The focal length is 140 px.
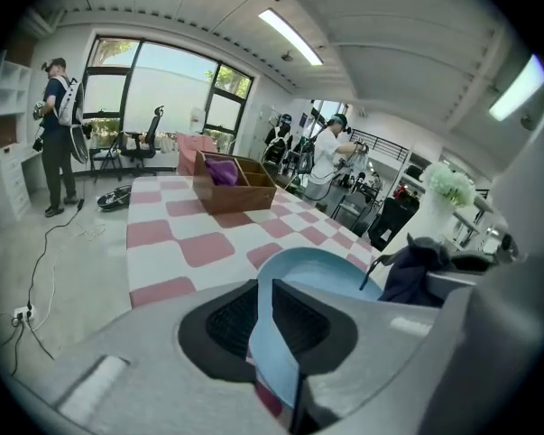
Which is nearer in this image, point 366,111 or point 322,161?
point 322,161

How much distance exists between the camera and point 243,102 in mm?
2721

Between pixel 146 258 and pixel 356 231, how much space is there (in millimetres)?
3009

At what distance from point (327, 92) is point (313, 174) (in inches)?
115.83

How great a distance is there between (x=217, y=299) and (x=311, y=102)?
547.9 centimetres

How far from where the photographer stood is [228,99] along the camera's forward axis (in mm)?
2480

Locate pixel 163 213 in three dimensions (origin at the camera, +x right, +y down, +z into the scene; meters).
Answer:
(-0.225, -0.007, 0.238)

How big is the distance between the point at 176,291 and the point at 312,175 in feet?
4.718

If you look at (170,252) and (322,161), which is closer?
(170,252)

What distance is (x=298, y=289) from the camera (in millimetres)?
88

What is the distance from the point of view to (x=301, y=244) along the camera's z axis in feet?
1.036

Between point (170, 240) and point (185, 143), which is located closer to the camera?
point (170, 240)

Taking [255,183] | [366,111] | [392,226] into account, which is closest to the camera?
[255,183]

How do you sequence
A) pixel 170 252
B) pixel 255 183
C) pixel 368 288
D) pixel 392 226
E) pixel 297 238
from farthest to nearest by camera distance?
pixel 392 226 > pixel 255 183 > pixel 297 238 > pixel 368 288 > pixel 170 252

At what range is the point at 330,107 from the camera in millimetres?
4209

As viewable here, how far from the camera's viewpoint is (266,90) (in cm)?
264.0

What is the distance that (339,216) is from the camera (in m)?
2.985

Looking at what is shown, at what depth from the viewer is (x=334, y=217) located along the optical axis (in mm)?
2897

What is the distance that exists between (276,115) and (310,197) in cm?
260.1

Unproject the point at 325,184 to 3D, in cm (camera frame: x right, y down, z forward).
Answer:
(55.2, -34.0, 134.4)

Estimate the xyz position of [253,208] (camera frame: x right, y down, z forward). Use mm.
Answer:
(-52, -24, 374)

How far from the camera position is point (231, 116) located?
9.078 ft

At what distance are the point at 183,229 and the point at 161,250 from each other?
6.2 centimetres
